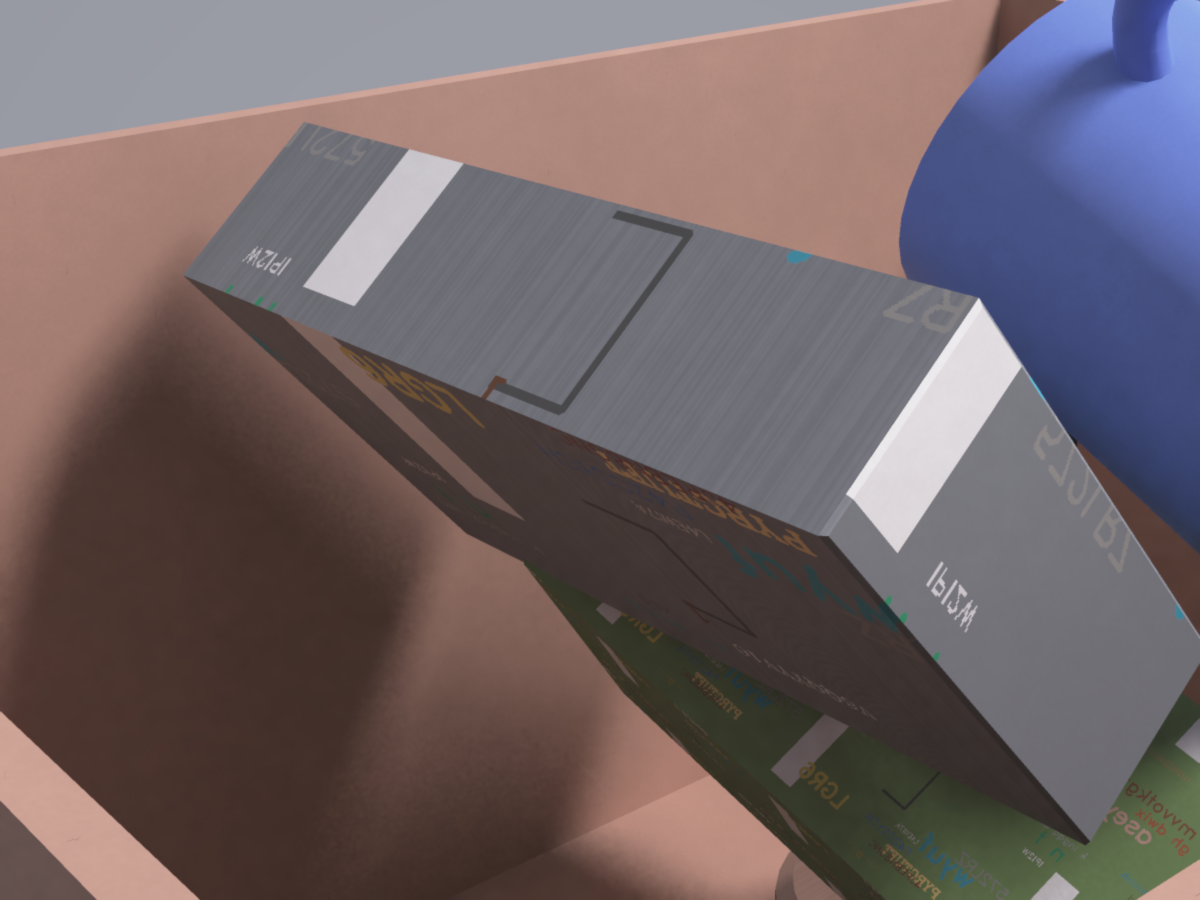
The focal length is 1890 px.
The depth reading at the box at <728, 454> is 10.3 inches.
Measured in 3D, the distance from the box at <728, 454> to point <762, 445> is 0.2 inches.
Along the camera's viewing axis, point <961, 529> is 10.4 inches out.
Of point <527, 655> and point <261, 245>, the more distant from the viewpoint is point <527, 655>.
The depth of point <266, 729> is 17.7 inches.
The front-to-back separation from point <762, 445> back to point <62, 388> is 5.2 inches.
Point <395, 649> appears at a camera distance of 18.5 inches.
